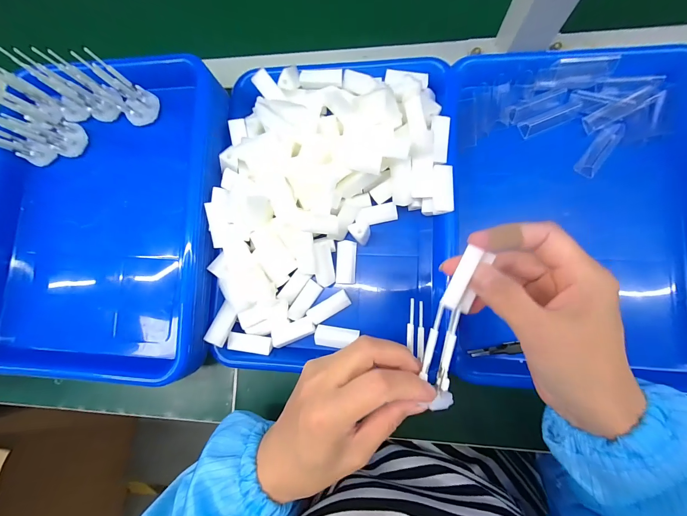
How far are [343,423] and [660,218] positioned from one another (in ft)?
1.16

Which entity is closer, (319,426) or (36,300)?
(319,426)

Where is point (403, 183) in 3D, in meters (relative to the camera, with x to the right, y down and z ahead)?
(0.059, -0.074, 0.298)

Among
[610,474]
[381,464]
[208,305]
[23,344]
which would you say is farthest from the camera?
[23,344]

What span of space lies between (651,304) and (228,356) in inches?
16.58

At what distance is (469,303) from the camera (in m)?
0.21

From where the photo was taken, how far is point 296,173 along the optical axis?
0.28 m

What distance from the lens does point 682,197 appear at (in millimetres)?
285

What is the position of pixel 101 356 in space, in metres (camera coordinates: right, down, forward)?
(-0.364, 0.148, 0.452)

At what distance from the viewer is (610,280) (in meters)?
0.18

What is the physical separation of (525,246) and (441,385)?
110 mm

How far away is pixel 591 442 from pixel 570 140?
284 mm

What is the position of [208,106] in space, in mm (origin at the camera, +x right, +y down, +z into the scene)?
(-136, -153, 304)

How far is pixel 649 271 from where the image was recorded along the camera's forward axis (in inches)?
11.48

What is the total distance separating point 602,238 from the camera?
30.4 centimetres

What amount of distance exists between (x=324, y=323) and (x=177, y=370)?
0.15 m

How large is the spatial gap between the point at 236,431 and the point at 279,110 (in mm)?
284

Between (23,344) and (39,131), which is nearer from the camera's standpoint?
(39,131)

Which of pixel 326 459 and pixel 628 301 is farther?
pixel 628 301

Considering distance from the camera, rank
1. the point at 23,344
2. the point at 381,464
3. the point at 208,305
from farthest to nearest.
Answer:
the point at 23,344 > the point at 208,305 > the point at 381,464

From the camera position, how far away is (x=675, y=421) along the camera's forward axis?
0.17m

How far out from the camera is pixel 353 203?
12.46 inches

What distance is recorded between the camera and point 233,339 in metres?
0.32
